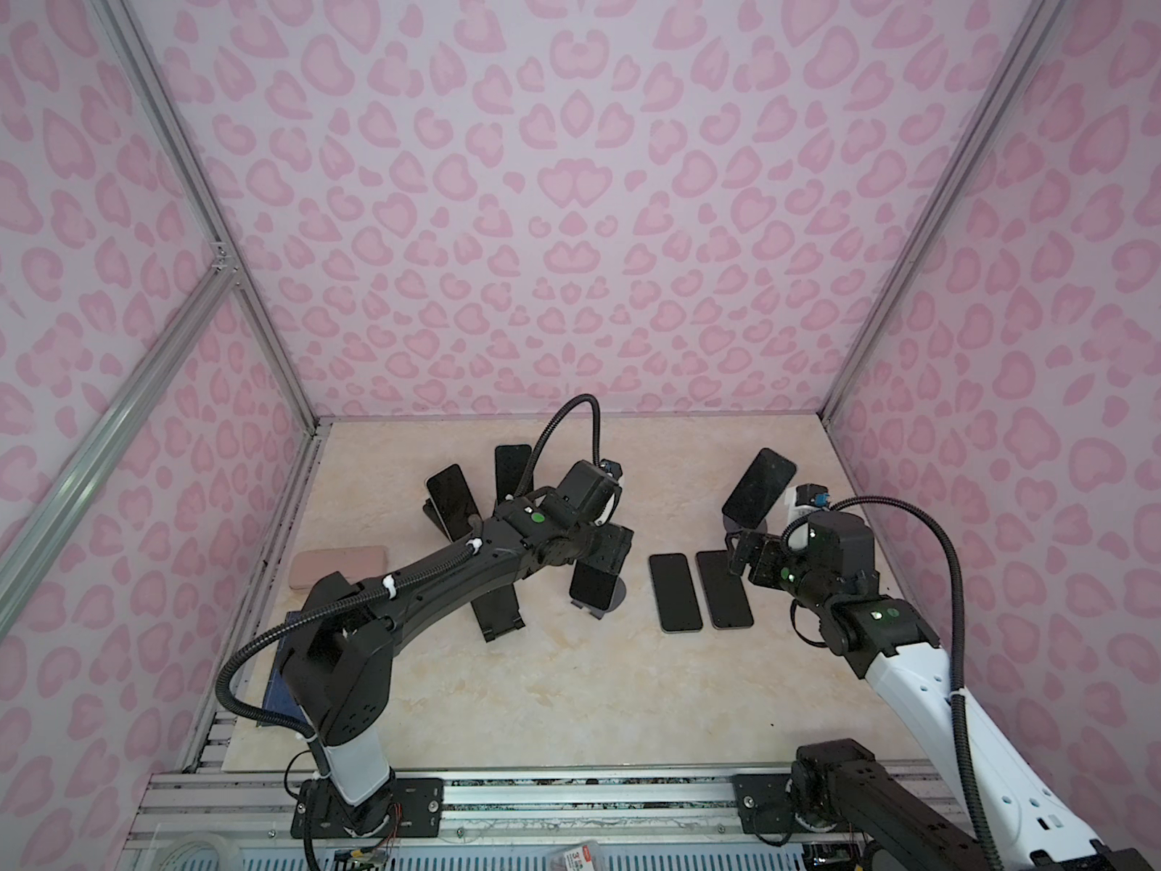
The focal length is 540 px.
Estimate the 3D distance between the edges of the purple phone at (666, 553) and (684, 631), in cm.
14.0
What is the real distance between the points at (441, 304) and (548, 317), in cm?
20.9
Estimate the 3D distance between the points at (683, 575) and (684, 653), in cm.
14.1
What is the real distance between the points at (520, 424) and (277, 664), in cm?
79.3
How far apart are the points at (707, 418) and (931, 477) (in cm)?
43.5
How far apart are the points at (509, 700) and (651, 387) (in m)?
0.714
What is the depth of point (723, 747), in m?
0.810
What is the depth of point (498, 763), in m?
0.792
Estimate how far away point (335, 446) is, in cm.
118.5
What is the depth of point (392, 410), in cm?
124.0
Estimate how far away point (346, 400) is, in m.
1.218
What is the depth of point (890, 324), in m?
1.054
